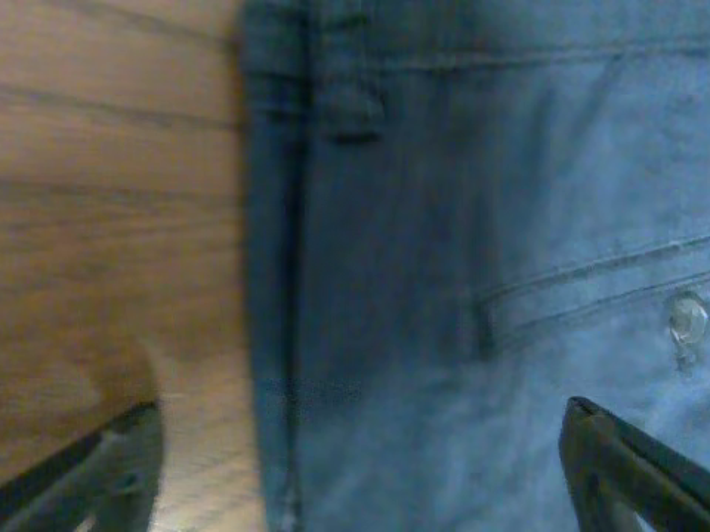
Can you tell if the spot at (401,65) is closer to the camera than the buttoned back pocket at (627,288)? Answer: yes
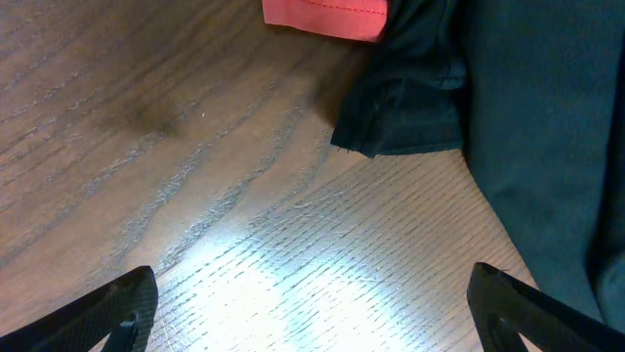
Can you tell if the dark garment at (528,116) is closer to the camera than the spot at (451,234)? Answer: yes
